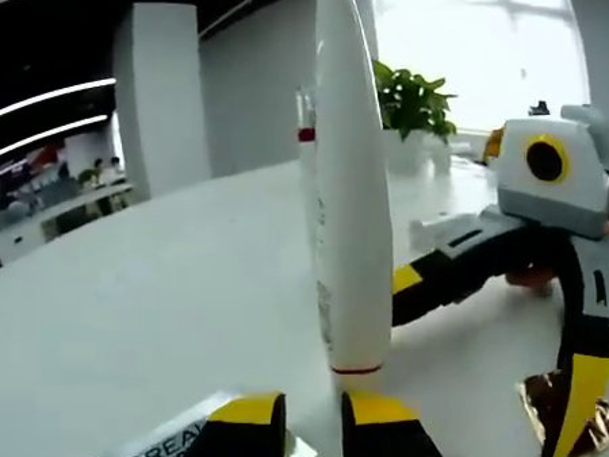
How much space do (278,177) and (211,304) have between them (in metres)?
0.707

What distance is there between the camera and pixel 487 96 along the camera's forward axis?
5.652 feet

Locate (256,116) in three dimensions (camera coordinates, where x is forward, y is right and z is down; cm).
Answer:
(316.8, -55.7, -132.1)

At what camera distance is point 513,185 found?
14.1 cm

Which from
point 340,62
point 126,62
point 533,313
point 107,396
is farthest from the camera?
point 126,62

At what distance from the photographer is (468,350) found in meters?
0.147

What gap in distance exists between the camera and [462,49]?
169.5 centimetres

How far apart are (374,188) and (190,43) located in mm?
3185

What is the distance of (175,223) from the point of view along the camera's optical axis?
50.7 centimetres

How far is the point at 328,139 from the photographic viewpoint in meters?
0.094

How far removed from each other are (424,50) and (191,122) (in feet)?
7.310

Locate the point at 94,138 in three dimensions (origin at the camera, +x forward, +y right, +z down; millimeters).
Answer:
(4200, -3968, -1853)

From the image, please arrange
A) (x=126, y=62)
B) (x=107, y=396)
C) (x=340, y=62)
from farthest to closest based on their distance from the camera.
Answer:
(x=126, y=62), (x=107, y=396), (x=340, y=62)

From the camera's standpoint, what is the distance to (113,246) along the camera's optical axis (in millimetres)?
429

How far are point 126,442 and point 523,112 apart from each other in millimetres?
2510

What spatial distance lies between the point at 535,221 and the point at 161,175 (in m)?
2.781

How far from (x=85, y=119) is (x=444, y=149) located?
19.108 feet

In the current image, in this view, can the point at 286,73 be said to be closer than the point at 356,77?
No

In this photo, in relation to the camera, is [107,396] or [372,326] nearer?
[372,326]

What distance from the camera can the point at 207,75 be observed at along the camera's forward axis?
3.478m

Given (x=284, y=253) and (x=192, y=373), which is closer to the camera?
(x=192, y=373)

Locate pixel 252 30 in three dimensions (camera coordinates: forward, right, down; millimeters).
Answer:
(2801, -612, -2398)

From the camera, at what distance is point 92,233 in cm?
57.0
